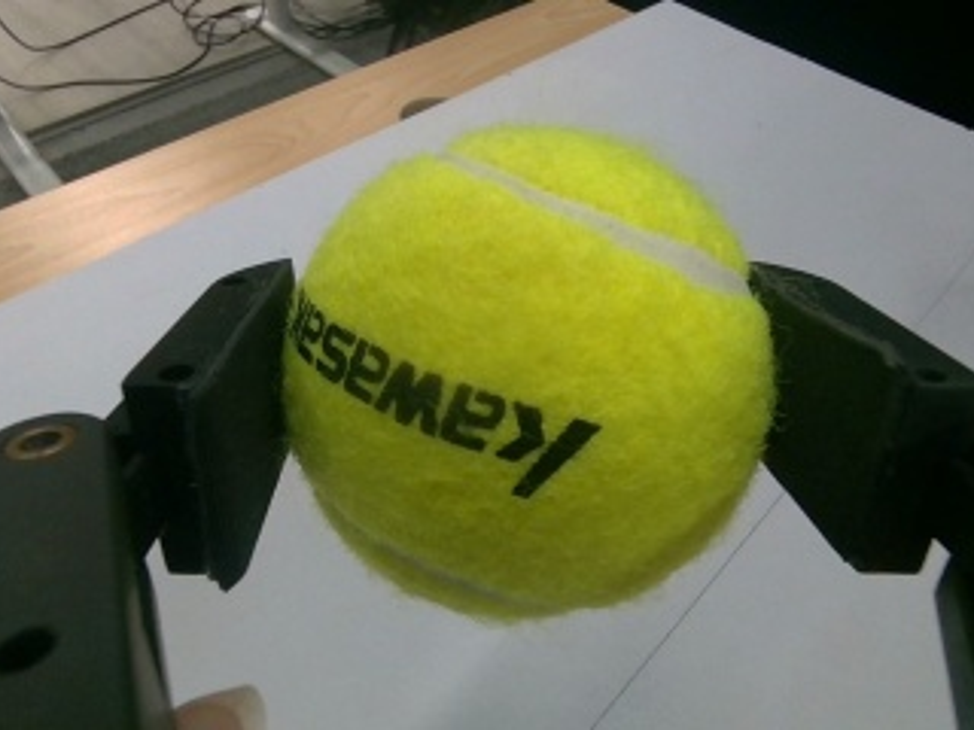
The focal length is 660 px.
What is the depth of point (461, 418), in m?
0.081
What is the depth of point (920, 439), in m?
0.077
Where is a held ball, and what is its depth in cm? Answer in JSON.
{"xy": [522, 372], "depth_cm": 7.9}
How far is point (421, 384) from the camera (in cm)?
8.1
